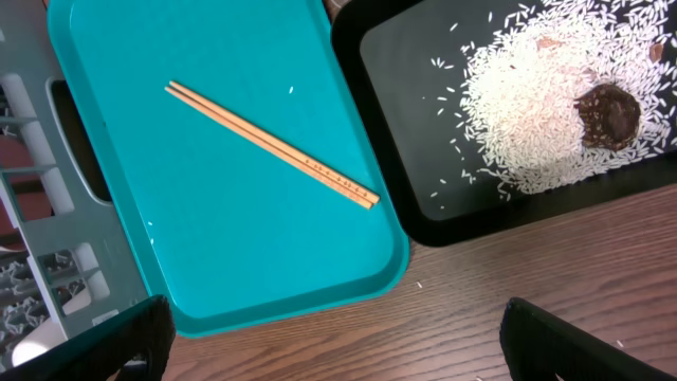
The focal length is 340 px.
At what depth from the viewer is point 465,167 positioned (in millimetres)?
267

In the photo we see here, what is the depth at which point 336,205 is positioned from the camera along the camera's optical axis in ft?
1.010

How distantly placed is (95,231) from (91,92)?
0.159 metres

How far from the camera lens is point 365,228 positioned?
11.89 inches

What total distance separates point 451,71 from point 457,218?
0.375 ft

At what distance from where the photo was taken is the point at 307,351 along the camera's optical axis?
1.135 ft

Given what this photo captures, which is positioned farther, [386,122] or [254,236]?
[254,236]

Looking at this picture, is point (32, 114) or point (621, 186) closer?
point (621, 186)

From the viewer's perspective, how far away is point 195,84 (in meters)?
0.341

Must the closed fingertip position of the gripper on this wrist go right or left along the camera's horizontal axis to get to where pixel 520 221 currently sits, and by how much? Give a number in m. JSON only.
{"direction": "right", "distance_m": 0.135}

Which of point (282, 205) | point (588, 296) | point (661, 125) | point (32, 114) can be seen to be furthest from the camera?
point (32, 114)

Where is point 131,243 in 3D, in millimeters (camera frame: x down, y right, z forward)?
(62, -231, 387)

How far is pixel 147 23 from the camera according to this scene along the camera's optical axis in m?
0.351

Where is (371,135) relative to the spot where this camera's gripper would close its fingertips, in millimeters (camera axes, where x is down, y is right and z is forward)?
(-78, 30, 184)

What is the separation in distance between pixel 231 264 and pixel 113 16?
0.963 feet

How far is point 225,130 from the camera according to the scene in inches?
13.25

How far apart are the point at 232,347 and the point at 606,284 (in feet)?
1.165

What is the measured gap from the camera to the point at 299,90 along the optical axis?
30.4 centimetres

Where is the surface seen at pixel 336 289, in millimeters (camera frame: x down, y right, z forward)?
(93, 1, 318)

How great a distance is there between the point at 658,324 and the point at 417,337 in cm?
17.1

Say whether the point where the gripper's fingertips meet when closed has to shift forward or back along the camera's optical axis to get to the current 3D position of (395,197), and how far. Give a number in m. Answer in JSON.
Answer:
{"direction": "forward", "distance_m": 0.184}

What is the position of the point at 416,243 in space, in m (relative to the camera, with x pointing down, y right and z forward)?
(0.046, 0.068, 0.290)

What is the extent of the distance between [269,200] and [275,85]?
0.108m

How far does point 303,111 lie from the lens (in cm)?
30.6

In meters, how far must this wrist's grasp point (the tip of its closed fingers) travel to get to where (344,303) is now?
0.222

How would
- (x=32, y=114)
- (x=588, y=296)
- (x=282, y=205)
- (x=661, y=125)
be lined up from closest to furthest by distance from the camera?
(x=661, y=125), (x=588, y=296), (x=282, y=205), (x=32, y=114)

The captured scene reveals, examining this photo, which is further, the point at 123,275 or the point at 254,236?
the point at 123,275
